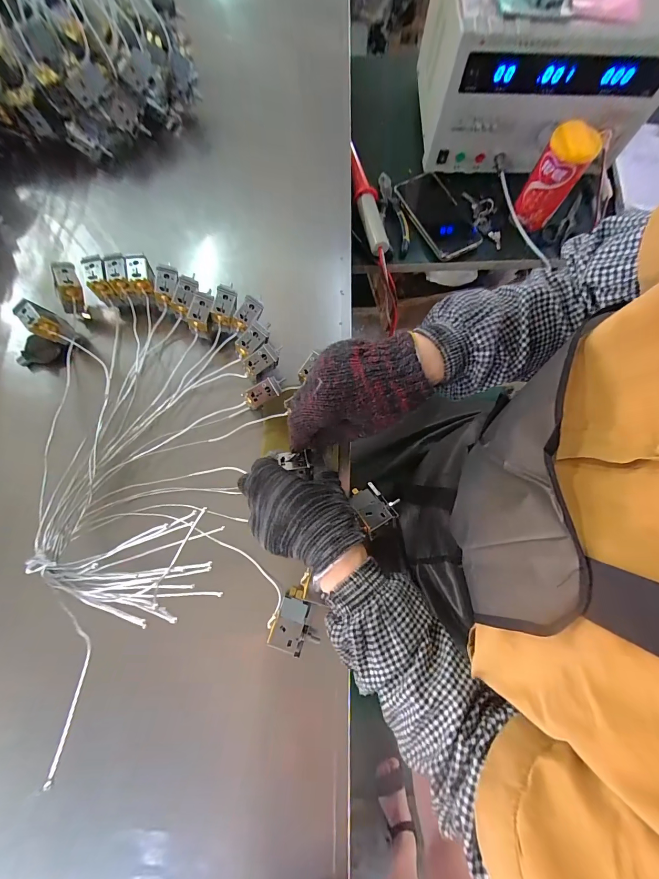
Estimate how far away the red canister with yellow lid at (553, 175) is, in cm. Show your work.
Edge pixels: (593, 127), (520, 222)
Real size ≈ 18.4 cm
Size in pixels = √((593 − 520)² + (222 − 127)²) = 120 px
Focal length ≈ 340 px
Depth = focal length × real size ÷ size in pixels = 340 × 18.4 ÷ 120 = 52.1 cm
